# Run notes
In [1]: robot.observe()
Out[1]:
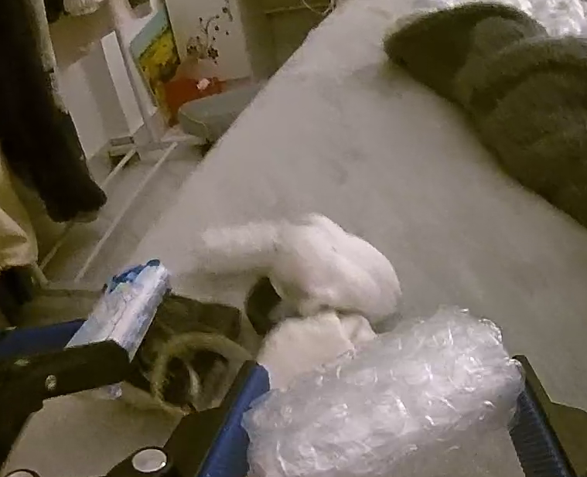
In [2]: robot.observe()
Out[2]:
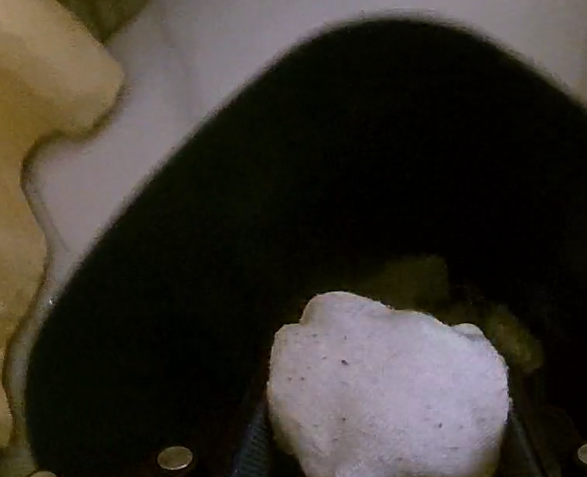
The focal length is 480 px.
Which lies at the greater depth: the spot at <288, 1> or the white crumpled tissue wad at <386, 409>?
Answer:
the spot at <288, 1>
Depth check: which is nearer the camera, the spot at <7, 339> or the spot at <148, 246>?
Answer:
The spot at <148, 246> is closer to the camera.
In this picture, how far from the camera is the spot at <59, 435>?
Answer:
Its depth is about 14.4 cm.
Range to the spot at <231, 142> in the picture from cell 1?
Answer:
49.9 cm from the camera.
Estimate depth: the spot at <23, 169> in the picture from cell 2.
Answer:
It's 56.0 cm away.
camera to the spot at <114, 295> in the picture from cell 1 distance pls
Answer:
About 21.9 cm from the camera.
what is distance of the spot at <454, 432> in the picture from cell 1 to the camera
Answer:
Roughly 8.9 cm from the viewpoint.
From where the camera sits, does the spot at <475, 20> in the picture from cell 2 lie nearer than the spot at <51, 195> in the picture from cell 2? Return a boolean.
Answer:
true
